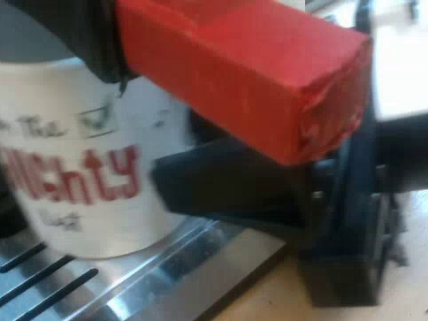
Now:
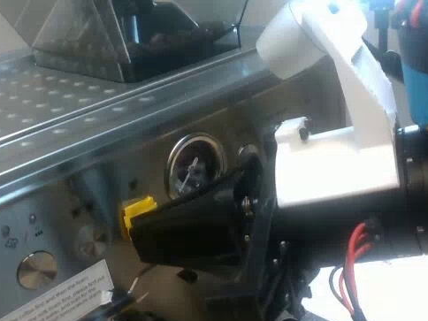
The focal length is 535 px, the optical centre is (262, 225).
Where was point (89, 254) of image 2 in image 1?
out of view
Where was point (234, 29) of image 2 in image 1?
out of view
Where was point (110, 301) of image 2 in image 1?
out of view
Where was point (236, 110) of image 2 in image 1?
out of view
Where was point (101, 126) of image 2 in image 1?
out of view
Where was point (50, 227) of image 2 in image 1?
out of view
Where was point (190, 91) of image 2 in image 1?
out of view
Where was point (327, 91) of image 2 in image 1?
out of view
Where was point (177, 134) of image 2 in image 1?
out of view
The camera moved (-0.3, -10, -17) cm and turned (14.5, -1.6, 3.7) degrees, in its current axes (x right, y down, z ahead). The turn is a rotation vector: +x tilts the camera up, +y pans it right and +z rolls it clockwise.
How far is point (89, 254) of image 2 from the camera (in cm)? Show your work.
Match in image 1: out of view, so can't triangulate
Depth ≈ 26.6 cm
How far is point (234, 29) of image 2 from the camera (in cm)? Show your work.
Match in image 1: out of view, so can't triangulate
Depth ≈ 38.3 cm
